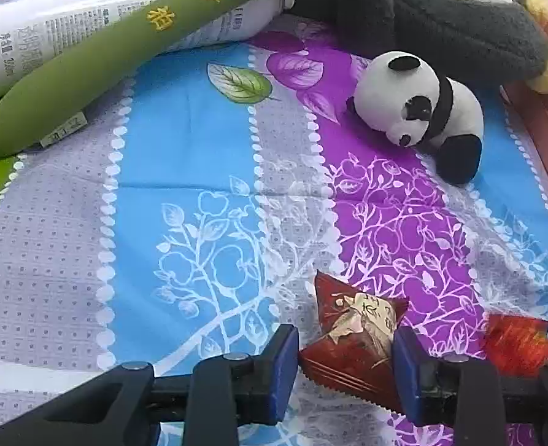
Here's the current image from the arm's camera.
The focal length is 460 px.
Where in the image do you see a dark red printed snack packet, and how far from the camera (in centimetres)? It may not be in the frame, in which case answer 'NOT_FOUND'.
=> column 356, row 338, 14.2 cm
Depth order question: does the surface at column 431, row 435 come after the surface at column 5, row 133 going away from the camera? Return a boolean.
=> False
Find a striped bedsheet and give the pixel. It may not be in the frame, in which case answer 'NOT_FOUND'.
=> column 101, row 244
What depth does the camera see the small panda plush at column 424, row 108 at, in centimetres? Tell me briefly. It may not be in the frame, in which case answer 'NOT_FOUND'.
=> The camera is 27.4 cm from the small panda plush at column 424, row 108.
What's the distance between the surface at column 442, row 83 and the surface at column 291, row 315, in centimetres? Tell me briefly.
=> Just about 19.2 cm.
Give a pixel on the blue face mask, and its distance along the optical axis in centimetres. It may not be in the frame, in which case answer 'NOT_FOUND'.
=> NOT_FOUND
